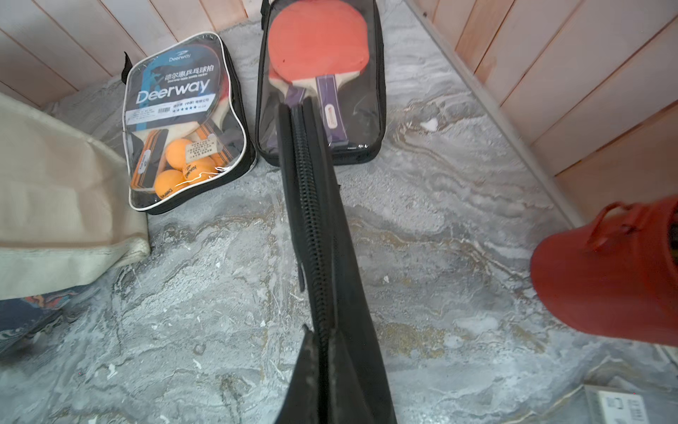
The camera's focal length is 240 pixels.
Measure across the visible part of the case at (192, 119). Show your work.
Actual size ≈ 17.7 cm
Edges: (124, 136), (243, 108)
Size in pixels = √((243 - 124)² + (136 - 108)²) = 122 px
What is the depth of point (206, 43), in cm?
38.6
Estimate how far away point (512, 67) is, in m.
0.318
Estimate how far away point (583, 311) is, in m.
0.198
